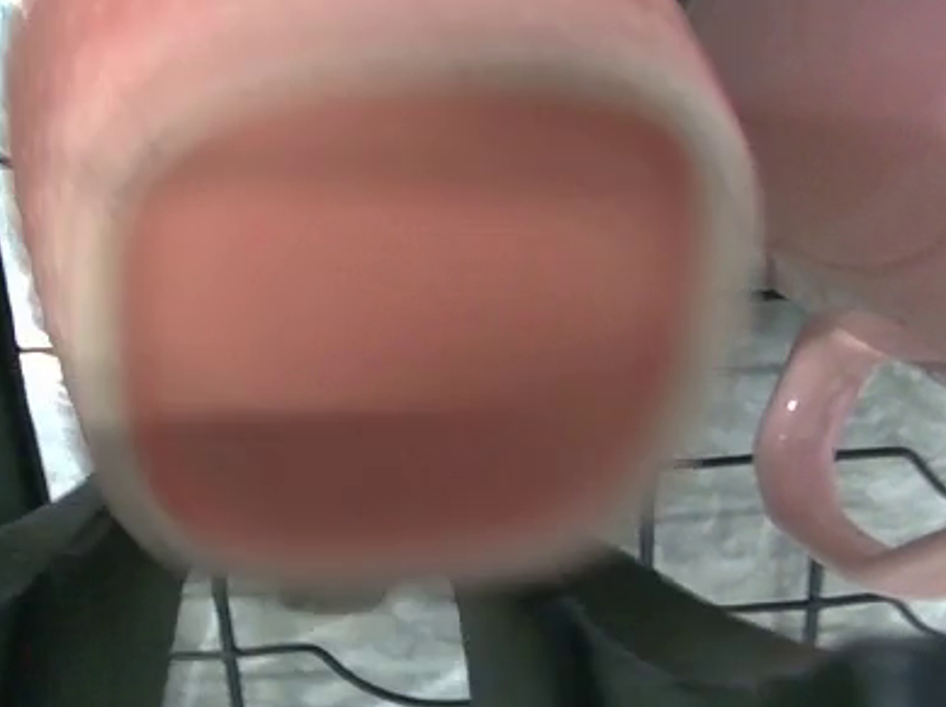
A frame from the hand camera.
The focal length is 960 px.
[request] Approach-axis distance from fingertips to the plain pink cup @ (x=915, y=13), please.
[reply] Something like 0.9cm.
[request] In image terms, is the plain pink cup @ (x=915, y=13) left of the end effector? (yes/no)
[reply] no
